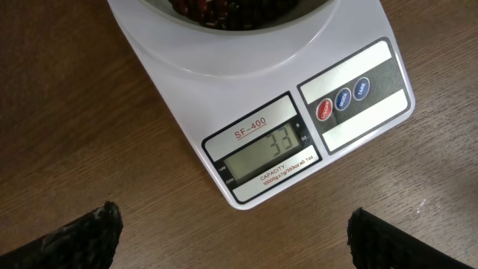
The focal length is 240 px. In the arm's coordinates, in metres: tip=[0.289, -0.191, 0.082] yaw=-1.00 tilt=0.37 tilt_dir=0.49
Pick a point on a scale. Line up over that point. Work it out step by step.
Scale: pixel (282, 93)
Going straight down, the gripper lands at: (234, 174)
Error right in the image ≈ 0.031 m
Error up in the image ≈ 0.056 m
Image right, in the arm's axes = (cos(yaw), sin(yaw)) = (cos(-1.00), sin(-1.00)) = (0.540, -0.841)
Image up, in the arm's axes = (-sin(yaw), cos(yaw)) = (0.841, 0.540)
Move = error right × image right + error up × image up = 0.031 × (0.540, -0.841) + 0.056 × (0.841, 0.540) = (0.064, 0.004) m
Target = tip + move = (0.289, -0.191) + (0.064, 0.004) = (0.353, -0.187) m
Length of the move = √(0.064² + 0.004²) = 0.064 m
Lined up before moving (within 0.02 m)? 0.064 ≥ 0.02, so no
